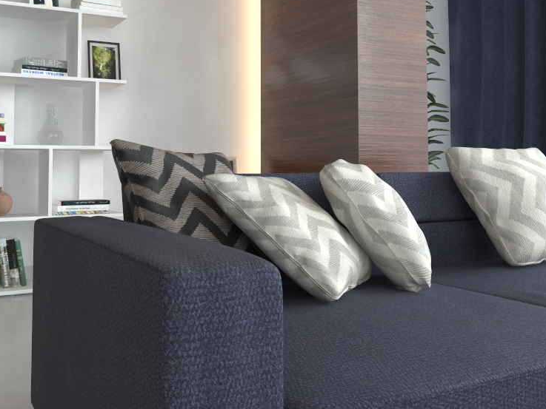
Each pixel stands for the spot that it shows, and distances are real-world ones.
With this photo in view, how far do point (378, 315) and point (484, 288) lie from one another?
0.55m

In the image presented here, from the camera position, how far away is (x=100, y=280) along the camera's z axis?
3.66ft

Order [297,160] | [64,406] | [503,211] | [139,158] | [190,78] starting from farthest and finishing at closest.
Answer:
[190,78] > [297,160] > [503,211] > [139,158] > [64,406]

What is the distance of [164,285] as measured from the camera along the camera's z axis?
851 mm

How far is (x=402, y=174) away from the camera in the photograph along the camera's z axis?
2147 millimetres

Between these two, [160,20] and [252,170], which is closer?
[160,20]

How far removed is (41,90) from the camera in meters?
3.60

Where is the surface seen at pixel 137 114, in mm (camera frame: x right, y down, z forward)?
(-803, -536, 3863)

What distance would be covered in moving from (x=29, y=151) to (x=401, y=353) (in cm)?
296

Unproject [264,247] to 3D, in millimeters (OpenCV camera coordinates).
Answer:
(-18, 96, 1503)

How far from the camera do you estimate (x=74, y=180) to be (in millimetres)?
3713

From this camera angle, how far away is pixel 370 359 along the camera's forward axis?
1090 millimetres

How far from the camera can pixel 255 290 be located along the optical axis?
35.4 inches

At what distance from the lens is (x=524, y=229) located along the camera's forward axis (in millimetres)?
2006

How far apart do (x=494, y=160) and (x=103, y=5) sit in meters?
2.31

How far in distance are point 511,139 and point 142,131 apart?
2453mm

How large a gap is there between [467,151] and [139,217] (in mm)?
1199

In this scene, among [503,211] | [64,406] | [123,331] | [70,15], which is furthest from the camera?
[70,15]

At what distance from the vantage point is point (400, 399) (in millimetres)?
967

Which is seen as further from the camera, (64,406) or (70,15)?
(70,15)

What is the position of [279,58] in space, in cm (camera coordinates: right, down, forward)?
(4, -88, 388)

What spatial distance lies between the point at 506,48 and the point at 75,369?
3907 millimetres

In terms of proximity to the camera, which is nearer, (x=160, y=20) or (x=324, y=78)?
(x=324, y=78)
